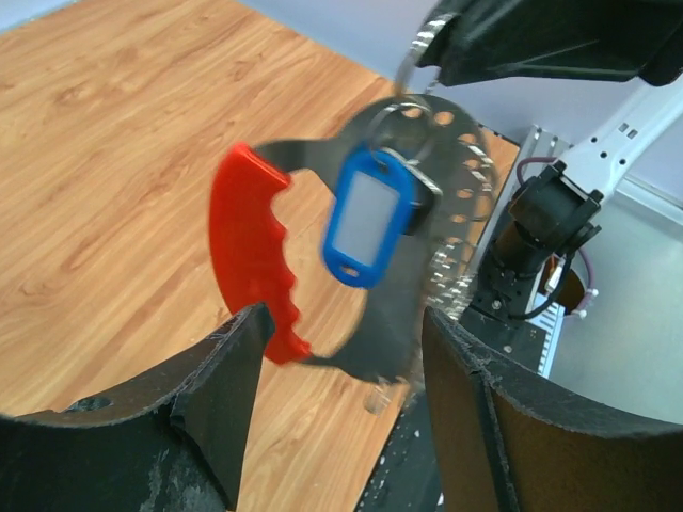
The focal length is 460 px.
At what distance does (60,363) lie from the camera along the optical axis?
16.23 inches

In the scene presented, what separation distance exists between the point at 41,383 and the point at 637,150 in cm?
58.7

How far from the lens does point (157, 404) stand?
0.233 feet

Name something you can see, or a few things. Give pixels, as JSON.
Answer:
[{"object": "keyring", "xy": [367, 219]}]

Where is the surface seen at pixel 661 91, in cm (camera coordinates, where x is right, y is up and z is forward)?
(29.9, 15.4, 42.6)

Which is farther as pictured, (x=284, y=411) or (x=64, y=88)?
(x=64, y=88)

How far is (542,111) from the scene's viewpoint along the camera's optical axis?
76.1 centimetres

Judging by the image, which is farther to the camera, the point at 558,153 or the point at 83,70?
the point at 558,153

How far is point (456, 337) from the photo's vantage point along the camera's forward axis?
11.3cm

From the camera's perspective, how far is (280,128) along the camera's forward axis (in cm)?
64.6

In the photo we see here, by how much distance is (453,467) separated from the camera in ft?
0.347

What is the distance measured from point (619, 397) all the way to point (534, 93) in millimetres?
487

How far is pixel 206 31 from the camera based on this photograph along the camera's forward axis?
0.737 m

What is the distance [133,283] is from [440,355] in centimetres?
42.4

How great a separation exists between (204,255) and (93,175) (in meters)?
0.168

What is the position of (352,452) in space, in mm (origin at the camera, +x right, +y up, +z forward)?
(10, -182, 423)

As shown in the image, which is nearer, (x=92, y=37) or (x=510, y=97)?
(x=92, y=37)

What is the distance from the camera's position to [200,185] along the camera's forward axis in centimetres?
56.0
